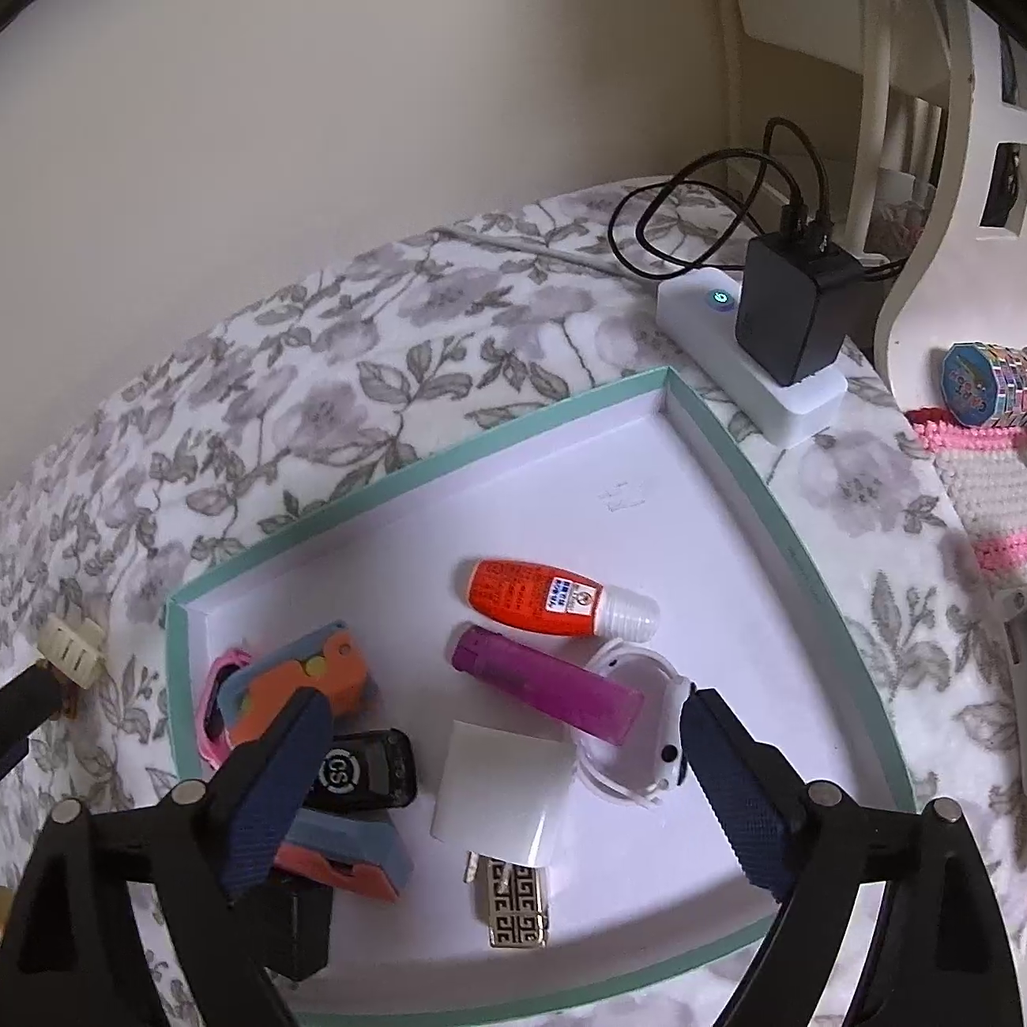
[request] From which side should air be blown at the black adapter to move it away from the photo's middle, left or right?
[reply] left
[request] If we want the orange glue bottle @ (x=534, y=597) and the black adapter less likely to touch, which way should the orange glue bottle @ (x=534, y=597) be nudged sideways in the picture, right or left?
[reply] left
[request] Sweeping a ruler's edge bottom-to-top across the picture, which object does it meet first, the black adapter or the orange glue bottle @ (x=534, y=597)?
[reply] the orange glue bottle
